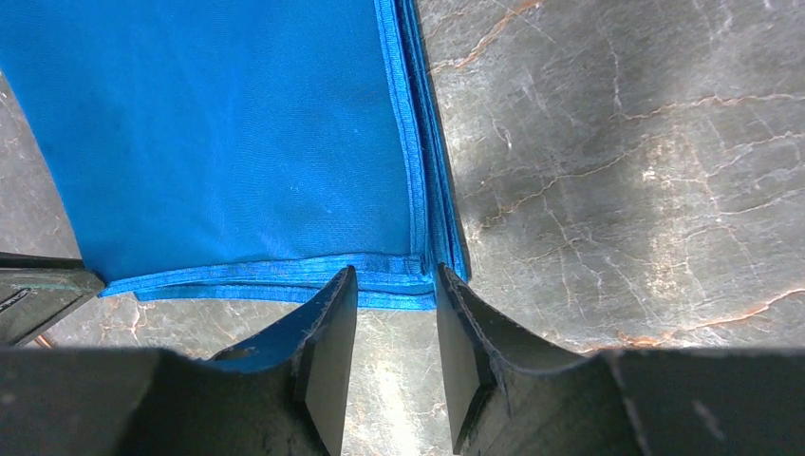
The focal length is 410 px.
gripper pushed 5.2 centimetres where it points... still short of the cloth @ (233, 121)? yep
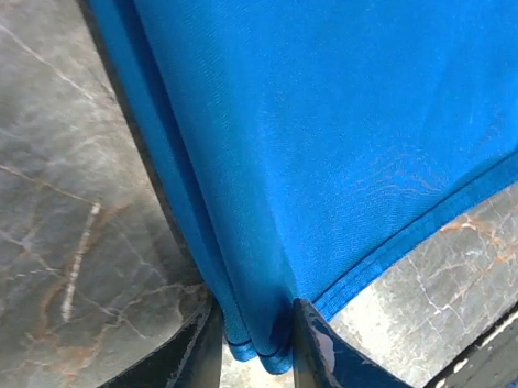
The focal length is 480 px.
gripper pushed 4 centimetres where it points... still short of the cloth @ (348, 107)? yep
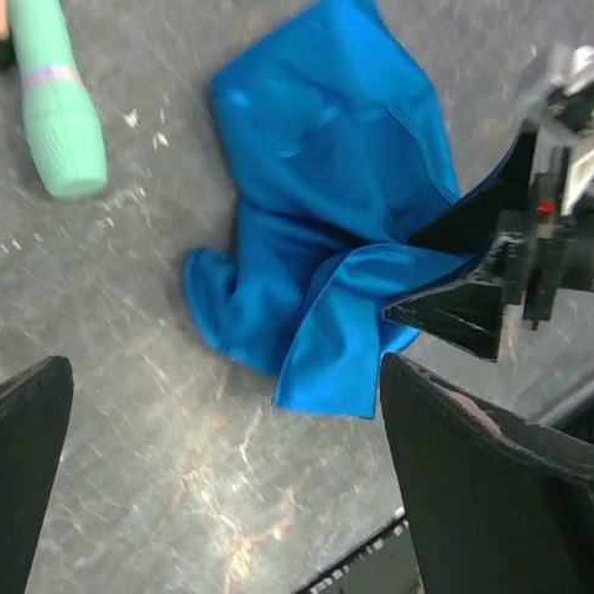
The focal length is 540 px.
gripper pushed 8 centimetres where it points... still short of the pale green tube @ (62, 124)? yep
